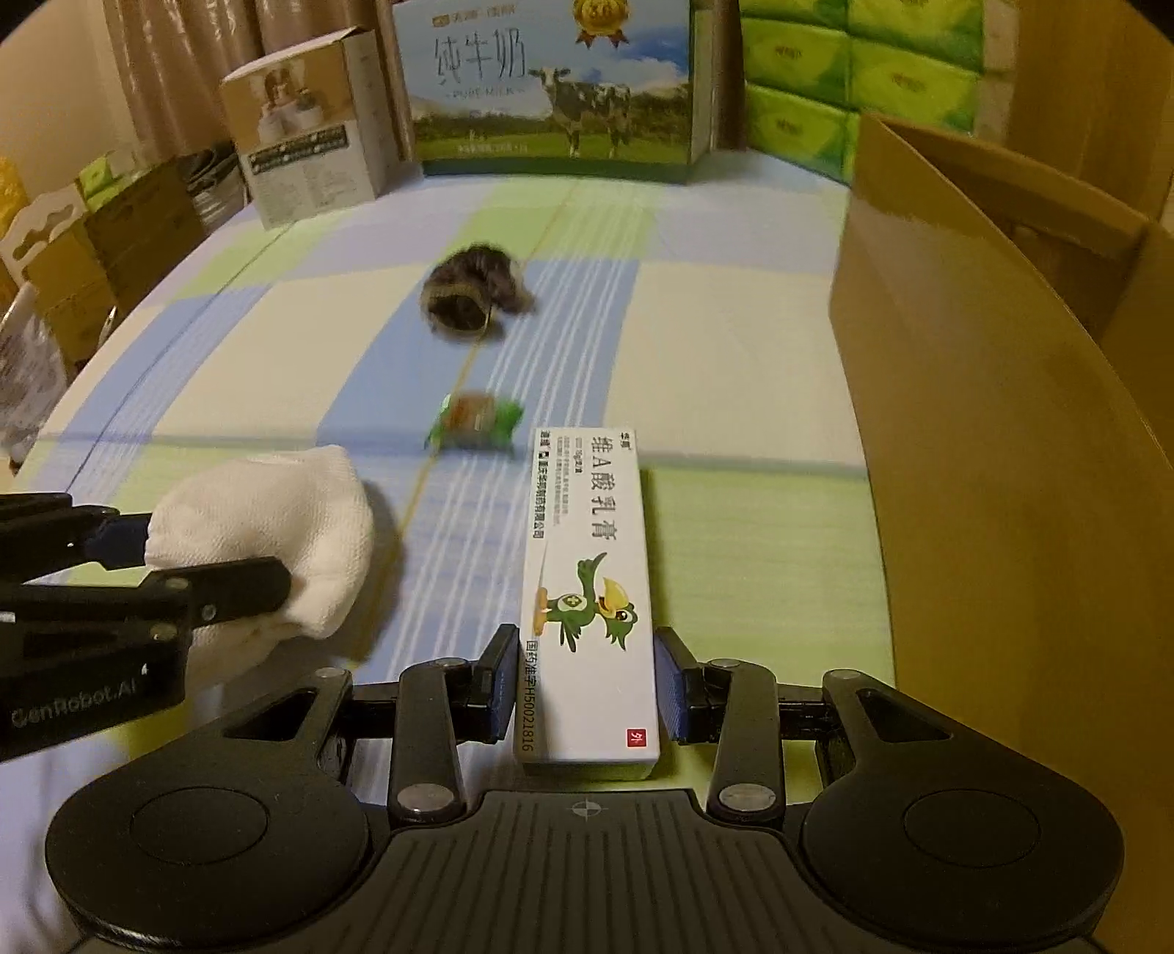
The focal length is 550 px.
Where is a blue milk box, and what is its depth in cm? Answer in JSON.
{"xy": [572, 87], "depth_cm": 36.2}
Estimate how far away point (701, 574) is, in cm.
19.4
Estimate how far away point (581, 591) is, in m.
0.14
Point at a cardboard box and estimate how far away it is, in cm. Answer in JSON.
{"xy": [307, 111], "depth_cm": 35.6}
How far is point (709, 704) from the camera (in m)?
0.10
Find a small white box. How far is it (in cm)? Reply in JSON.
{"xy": [585, 717], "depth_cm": 12.2}
